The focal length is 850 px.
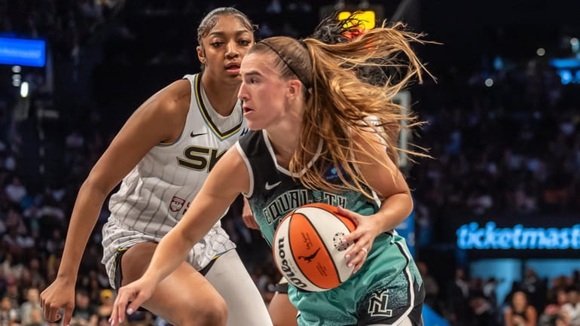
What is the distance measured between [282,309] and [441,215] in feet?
36.4

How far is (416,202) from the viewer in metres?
16.1

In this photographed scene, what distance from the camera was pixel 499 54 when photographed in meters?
21.9

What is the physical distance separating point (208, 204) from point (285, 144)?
37 centimetres

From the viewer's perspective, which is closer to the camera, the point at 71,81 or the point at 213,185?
the point at 213,185

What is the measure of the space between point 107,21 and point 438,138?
8211mm

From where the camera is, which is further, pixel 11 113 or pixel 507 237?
pixel 11 113

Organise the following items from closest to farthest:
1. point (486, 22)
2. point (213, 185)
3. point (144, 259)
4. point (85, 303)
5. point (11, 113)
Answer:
point (213, 185), point (144, 259), point (85, 303), point (11, 113), point (486, 22)

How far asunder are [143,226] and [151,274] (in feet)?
3.61

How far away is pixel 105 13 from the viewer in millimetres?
20156

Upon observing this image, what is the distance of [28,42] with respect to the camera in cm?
1788

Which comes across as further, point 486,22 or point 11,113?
point 486,22

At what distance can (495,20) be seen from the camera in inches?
888

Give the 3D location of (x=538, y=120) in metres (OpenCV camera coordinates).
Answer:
(5.23, -0.89, 17.94)

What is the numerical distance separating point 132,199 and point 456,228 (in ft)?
37.3

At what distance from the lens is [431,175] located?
664 inches

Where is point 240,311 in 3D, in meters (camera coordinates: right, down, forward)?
(-0.23, 0.70, 4.02)

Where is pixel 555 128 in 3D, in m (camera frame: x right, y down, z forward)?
(5.51, -0.72, 17.69)

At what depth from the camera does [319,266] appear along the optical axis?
299 cm

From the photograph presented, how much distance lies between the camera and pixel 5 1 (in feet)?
64.5

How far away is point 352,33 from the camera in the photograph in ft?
12.9

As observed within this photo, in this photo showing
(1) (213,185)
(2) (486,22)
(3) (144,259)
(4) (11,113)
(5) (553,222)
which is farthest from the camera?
(2) (486,22)

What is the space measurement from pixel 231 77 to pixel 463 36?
19272 mm
